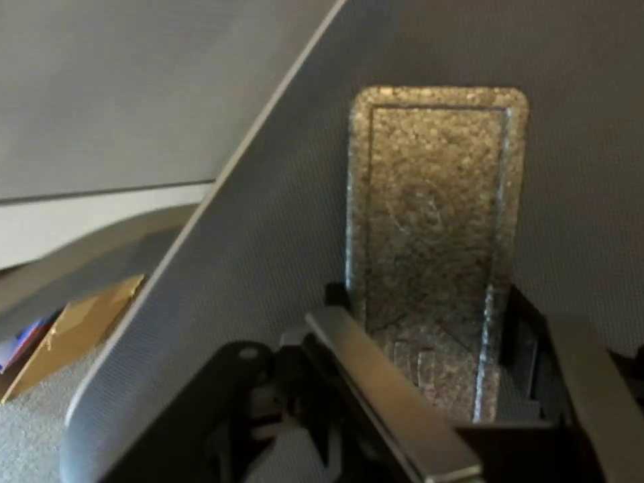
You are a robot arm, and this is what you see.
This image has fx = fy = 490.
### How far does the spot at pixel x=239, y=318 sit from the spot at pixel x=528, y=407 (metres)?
Estimated: 0.118 m.

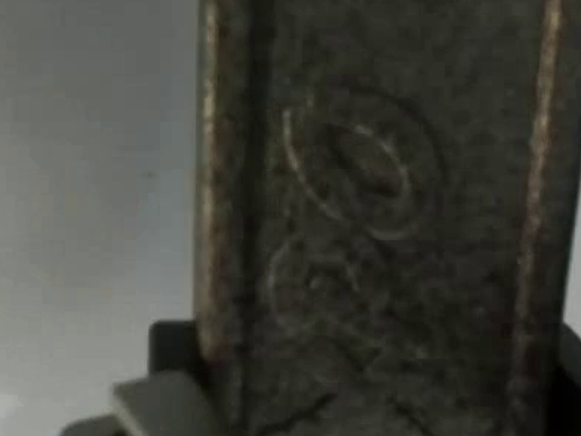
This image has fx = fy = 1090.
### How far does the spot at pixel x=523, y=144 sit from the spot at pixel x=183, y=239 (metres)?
Estimated: 0.118 m.

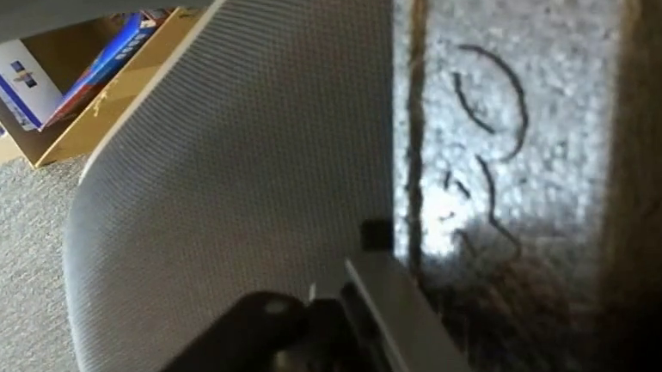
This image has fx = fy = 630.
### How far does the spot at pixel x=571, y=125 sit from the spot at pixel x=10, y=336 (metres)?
Estimated: 1.444 m.

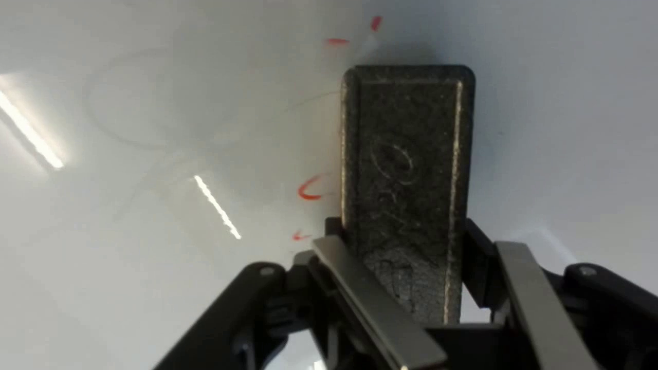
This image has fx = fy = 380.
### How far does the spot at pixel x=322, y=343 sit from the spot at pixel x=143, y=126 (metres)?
Estimated: 0.112 m.

